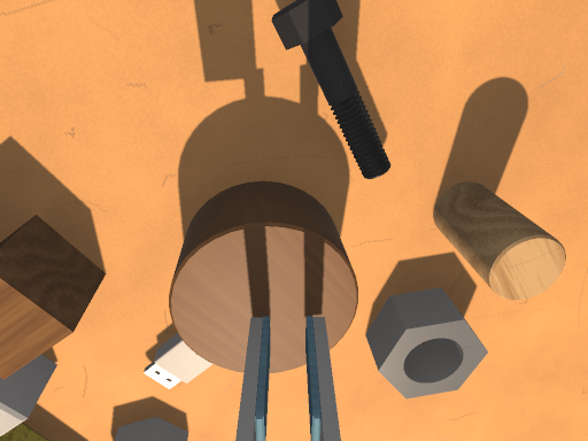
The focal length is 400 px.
Is the gap between the camera and the plug at <176, 363> smaller than 300 mm?
1) Yes
2) No
1) Yes

Determine whether the block at <40, 292> is located at a distance greater than 250 mm from the camera.
1) No
2) Yes
1) No

whether the point at <194, 216> is farther from the viewer than the nut at <431, 357>
1) Yes
2) No
2) No

If you stretched a string from the bolt at <333, 77> straight to the nut at <431, 357>, how long would it be?
1) 273 mm
2) 587 mm
3) 1265 mm
4) 127 mm
4) 127 mm

What is the depth value of the cylinder at <261, 275>?
1) 165 mm
2) 235 mm
3) 117 mm
3) 117 mm

Checking: how far is the point at <155, 373> from my camera right now?
1) 165 mm
2) 89 mm
3) 308 mm
4) 573 mm
1) 165 mm

Work out whether the bolt at <333, 77> or the point at <436, 364> is the more distant one.
1) the point at <436, 364>
2) the bolt at <333, 77>
1) the point at <436, 364>

Out of the point at <108, 250> and the point at <2, 13>, which one is the farther away?
1) the point at <108, 250>
2) the point at <2, 13>
1) the point at <108, 250>

